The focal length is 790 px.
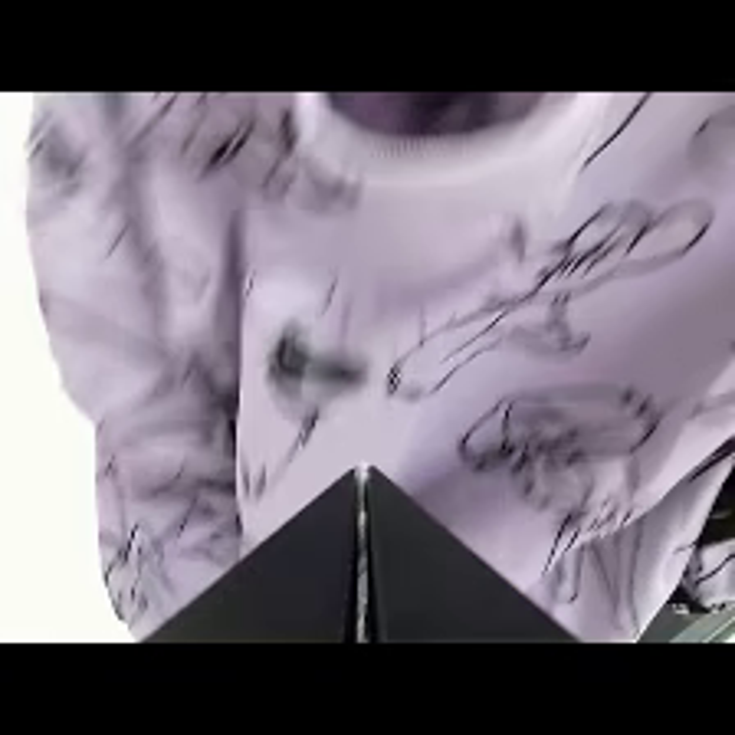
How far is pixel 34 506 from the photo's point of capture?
0.543 metres

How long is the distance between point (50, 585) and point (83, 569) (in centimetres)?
2.3

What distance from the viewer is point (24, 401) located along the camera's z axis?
22.61 inches

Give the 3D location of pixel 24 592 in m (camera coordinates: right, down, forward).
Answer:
(-0.217, 0.145, 0.538)

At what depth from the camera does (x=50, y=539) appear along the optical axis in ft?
1.764

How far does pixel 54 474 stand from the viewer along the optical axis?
0.562 metres

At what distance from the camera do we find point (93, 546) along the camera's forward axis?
548 mm

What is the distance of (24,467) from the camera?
21.71 inches

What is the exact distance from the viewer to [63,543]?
54.1 cm

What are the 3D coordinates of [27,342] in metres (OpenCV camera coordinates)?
(-0.236, -0.028, 0.590)

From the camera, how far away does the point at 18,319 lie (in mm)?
591

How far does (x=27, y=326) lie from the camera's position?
588 mm

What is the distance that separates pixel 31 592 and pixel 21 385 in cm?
14.9

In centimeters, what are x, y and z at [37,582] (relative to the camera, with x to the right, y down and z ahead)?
(-20.5, 13.6, 53.0)
